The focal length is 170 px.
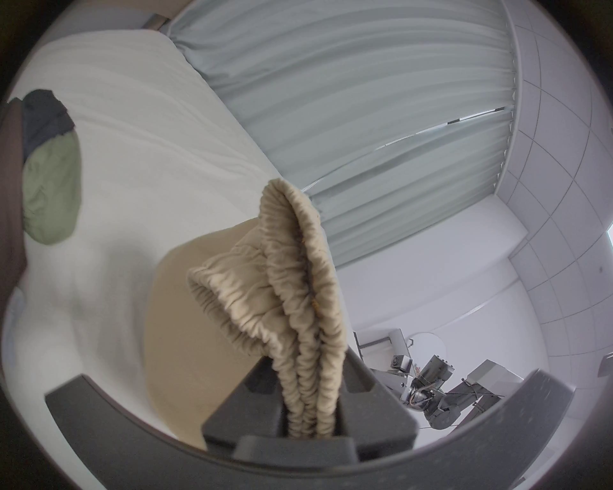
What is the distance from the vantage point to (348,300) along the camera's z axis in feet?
6.862

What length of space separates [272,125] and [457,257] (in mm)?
2409

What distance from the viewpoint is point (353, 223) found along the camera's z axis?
1.701 meters

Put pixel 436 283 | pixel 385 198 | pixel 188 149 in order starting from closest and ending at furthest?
pixel 188 149
pixel 385 198
pixel 436 283

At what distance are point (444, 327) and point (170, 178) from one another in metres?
3.069

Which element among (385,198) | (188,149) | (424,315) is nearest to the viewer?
(188,149)

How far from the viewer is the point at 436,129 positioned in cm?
92.2

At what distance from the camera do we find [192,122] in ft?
1.235

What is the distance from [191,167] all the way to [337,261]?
1946mm

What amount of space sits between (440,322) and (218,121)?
315.7 centimetres

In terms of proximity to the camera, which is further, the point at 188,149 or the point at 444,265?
the point at 444,265

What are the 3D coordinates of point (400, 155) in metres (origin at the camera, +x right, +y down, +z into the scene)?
(0.736, -0.703, 1.091)

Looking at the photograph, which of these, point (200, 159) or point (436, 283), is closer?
point (200, 159)

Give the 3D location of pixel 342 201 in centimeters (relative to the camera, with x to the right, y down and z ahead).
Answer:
(31.0, -38.1, 139.2)

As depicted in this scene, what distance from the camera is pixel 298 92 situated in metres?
0.723

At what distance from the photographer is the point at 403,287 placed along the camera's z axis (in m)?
1.860

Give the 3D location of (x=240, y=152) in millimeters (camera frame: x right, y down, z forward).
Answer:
(-284, -399, 631)

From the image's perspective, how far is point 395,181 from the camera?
49.88 inches

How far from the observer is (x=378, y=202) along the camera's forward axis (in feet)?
4.821

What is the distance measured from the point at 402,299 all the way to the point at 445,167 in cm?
156.2

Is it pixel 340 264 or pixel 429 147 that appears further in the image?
pixel 340 264

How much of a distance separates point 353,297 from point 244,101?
224.7cm

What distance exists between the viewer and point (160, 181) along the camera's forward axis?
240 millimetres
